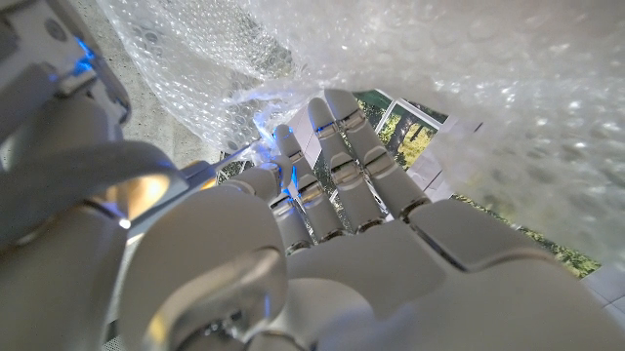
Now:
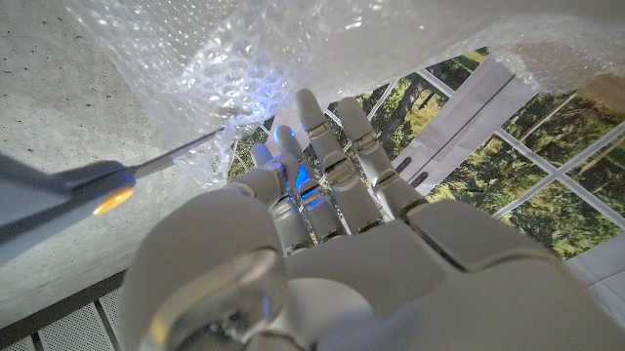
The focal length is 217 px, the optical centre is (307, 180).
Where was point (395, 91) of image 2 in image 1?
[387, 125]
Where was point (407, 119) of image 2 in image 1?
[400, 151]
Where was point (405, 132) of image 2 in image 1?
[400, 162]
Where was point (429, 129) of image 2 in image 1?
[421, 159]
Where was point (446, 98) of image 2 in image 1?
[435, 130]
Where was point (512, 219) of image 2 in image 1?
hidden
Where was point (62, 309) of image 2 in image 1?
out of view
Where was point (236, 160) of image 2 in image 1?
hidden
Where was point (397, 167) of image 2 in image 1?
hidden
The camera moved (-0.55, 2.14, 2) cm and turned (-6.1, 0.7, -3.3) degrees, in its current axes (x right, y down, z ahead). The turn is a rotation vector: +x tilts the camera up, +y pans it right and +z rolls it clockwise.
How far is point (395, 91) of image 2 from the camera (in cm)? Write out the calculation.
Match in image 1: (387, 125)
Lens distortion: small, but non-square pixels can throw off triangulation
Estimated depth ≈ 50.9 cm
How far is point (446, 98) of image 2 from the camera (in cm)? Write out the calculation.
Match in image 1: (435, 130)
Lens distortion: small, but non-square pixels can throw off triangulation
Estimated depth ≈ 45.4 cm
